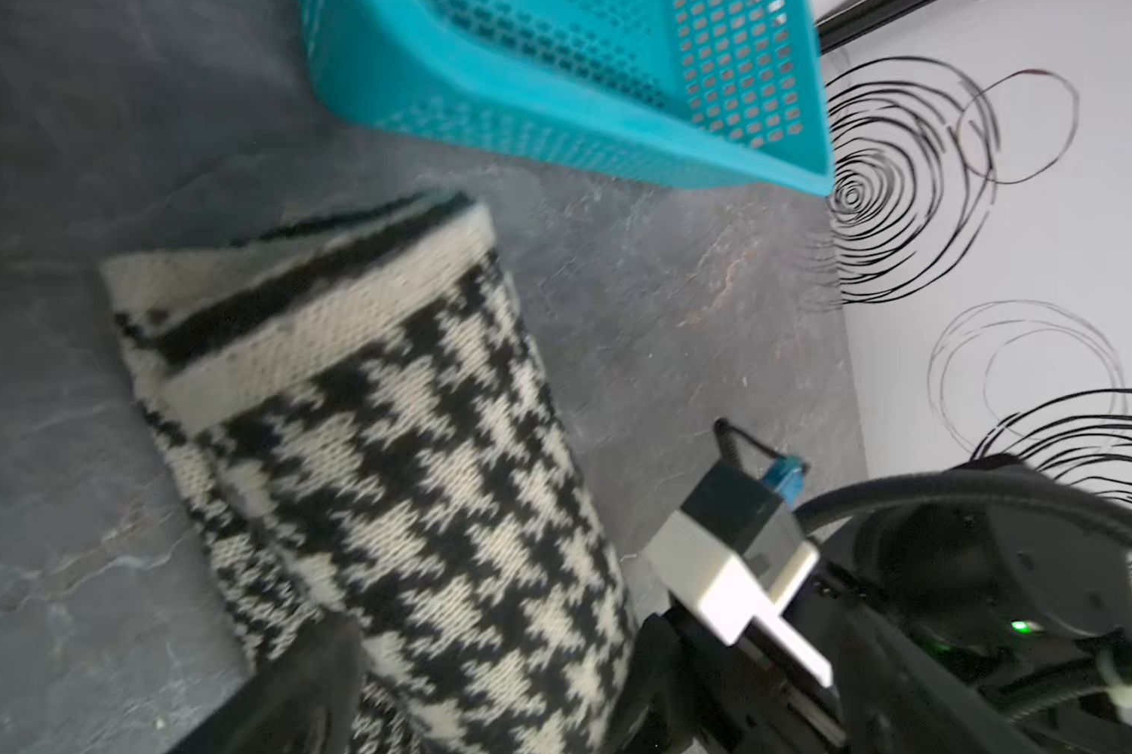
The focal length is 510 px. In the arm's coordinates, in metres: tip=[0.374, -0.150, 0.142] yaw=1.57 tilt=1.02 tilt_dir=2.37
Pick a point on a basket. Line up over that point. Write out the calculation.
Basket: at (577, 28)
Going straight down, the gripper lands at: (414, 574)
Gap right in the picture ≈ 0.125 m
Gap up in the picture ≈ 0.275 m
Picture right, in the arm's axes = (cos(yaw), sin(yaw)) = (cos(1.57), sin(1.57)) = (0.001, 1.000)
Picture up, in the arm's axes = (-sin(yaw), cos(yaw)) = (-1.000, 0.001)
Move = gap right · picture right + gap up · picture up = 0.125 · (0.001, 1.000) + 0.275 · (-1.000, 0.001) = (-0.275, 0.125) m
New position = tip + move = (0.374, -0.150) + (-0.275, 0.125) = (0.099, -0.025) m
Distance to move = √((-0.275)² + 0.125²) = 0.302 m
Lined up already (within 0.02 m)? 0.302 ≥ 0.02, so no
